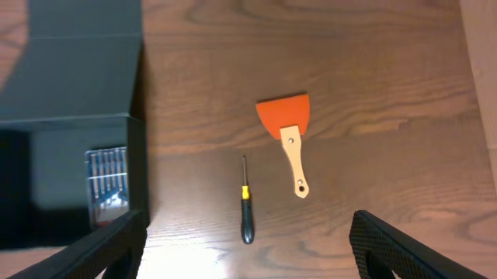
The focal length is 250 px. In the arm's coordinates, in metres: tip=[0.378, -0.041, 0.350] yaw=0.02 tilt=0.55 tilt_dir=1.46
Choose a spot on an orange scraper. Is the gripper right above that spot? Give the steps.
Orange scraper: pixel (286, 132)
Spot straight below the gripper: (231, 180)
Offset right in the image ≈ 0.099 m
Offset up in the image ≈ 0.085 m
Image right, in the arm's axes = (cos(yaw), sin(yaw)) = (cos(0.02), sin(0.02)) = (1.000, 0.020)
Image up, in the arm's axes = (-sin(yaw), cos(yaw)) = (-0.020, 1.000)
Move = offset right × image right + offset up × image up = 0.099 × (1.000, 0.020) + 0.085 × (-0.020, 1.000) = (0.097, 0.087) m
Goal = tip + move = (0.378, -0.041) + (0.097, 0.087) = (0.475, 0.046) m
Length of the move = √(0.097² + 0.087²) = 0.130 m
Lined up (within 0.02 m)? 0.130 ≥ 0.02, so no
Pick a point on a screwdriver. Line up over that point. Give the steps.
Screwdriver: pixel (246, 205)
Spot straight below the gripper: (231, 180)
Offset right in the image ≈ 0.027 m
Offset up in the image ≈ -0.044 m
Image right, in the arm's axes = (cos(yaw), sin(yaw)) = (cos(0.02), sin(0.02)) = (1.000, 0.020)
Image up, in the arm's axes = (-sin(yaw), cos(yaw)) = (-0.020, 1.000)
Move = offset right × image right + offset up × image up = 0.027 × (1.000, 0.020) + (-0.044) × (-0.020, 1.000) = (0.028, -0.043) m
Goal = tip + move = (0.378, -0.041) + (0.028, -0.043) = (0.406, -0.084) m
Length of the move = √(0.028² + (-0.043)²) = 0.051 m
Already lined up (within 0.02 m)? 0.051 ≥ 0.02, so no
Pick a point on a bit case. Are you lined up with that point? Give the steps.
Bit case: pixel (108, 186)
Spot straight below the gripper: (231, 180)
Offset right in the image ≈ -0.211 m
Offset up in the image ≈ -0.011 m
Image right, in the arm's axes = (cos(yaw), sin(yaw)) = (cos(0.02), sin(0.02)) = (1.000, 0.020)
Image up, in the arm's axes = (-sin(yaw), cos(yaw)) = (-0.020, 1.000)
Move = offset right × image right + offset up × image up = -0.211 × (1.000, 0.020) + (-0.011) × (-0.020, 1.000) = (-0.211, -0.015) m
Goal = tip + move = (0.378, -0.041) + (-0.211, -0.015) = (0.167, -0.056) m
Length of the move = √((-0.211)² + (-0.015)²) = 0.212 m
Lined up (within 0.02 m)? 0.212 ≥ 0.02, so no
